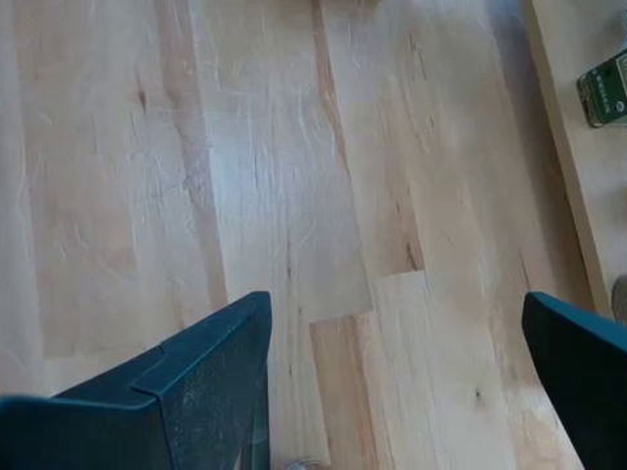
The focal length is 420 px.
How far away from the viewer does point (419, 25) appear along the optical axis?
1.043 ft

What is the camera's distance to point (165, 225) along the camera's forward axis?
9.43 inches

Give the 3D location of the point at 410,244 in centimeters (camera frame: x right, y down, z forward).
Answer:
(6.7, 0.7, 28.2)

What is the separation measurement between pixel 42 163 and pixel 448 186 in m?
0.246

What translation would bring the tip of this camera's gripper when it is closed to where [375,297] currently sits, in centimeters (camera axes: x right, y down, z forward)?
(1.8, 2.1, 16.1)

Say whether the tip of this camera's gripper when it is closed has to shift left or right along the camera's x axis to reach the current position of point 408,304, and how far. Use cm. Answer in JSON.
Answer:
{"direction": "right", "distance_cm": 4.1}

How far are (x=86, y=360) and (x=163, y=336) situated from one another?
0.117 ft

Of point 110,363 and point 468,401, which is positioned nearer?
point 110,363

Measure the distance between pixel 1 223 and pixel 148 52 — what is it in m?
0.119

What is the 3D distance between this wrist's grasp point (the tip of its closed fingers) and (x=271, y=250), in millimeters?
154

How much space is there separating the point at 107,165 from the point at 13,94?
55 mm

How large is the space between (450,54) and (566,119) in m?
0.102

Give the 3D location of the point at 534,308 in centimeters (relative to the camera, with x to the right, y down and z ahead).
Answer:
(5.2, 1.7, 9.4)

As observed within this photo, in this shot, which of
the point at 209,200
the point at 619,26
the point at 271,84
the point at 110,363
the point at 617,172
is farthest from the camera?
the point at 619,26

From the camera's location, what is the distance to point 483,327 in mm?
289

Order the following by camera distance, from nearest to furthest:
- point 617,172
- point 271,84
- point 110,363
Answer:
1. point 110,363
2. point 271,84
3. point 617,172

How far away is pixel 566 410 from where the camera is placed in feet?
0.269

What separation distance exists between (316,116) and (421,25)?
0.123 m

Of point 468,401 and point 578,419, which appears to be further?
point 468,401

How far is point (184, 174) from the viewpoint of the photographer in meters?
0.247

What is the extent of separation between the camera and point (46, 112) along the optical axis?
232 millimetres

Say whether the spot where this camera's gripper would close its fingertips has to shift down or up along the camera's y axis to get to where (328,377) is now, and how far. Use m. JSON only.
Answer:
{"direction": "down", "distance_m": 0.066}

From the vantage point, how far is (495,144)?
0.321 meters

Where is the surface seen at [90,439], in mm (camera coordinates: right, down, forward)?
(-24, 22, 48)

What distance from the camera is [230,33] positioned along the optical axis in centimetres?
27.1

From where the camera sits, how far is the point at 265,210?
257mm

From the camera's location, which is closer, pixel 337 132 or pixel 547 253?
pixel 337 132
